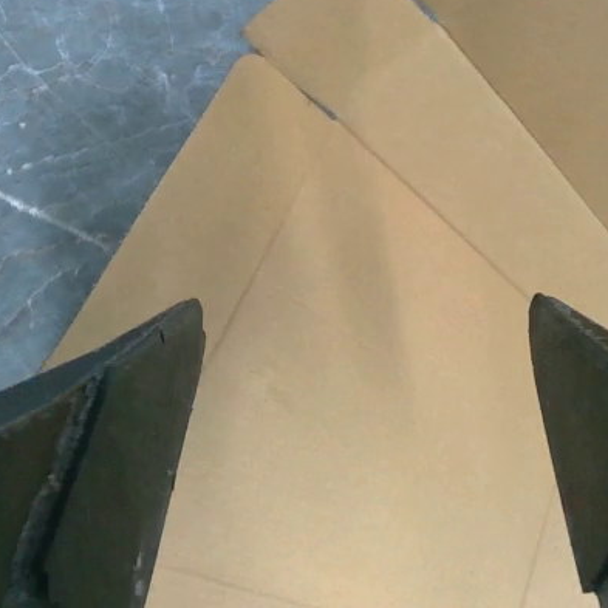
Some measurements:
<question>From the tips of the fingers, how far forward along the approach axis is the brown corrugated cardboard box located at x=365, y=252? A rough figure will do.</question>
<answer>9 centimeters.</answer>
